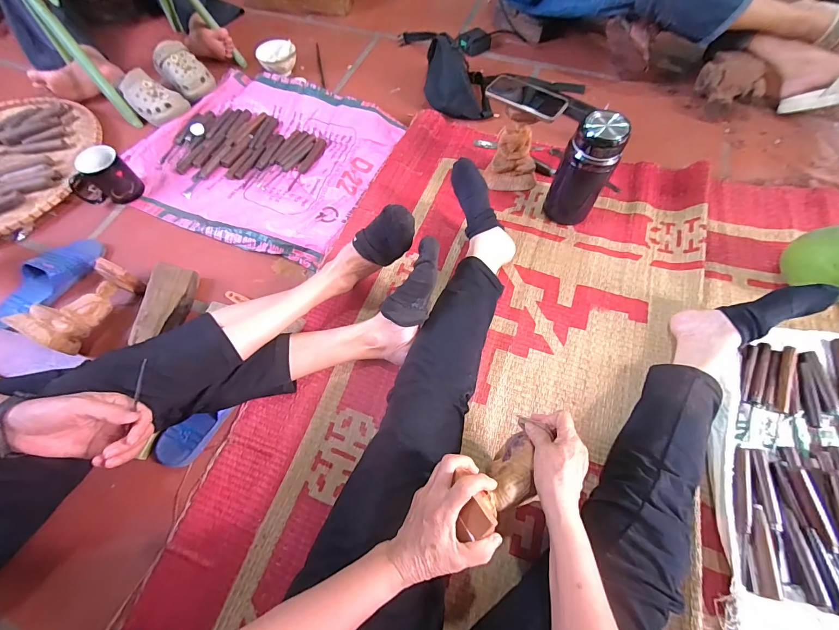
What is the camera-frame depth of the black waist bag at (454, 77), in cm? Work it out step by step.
Opposite edges: (438, 34), (486, 119)
Real size parallel to the image plane ≈ 25.3 cm
Size in the image = √((486 - 438)² + (119 - 34)²) = 98 px
Focal length ≈ 360 px
Depth = focal length × real size / size in the image = 360 × 25.3 / 98 = 92.9 cm
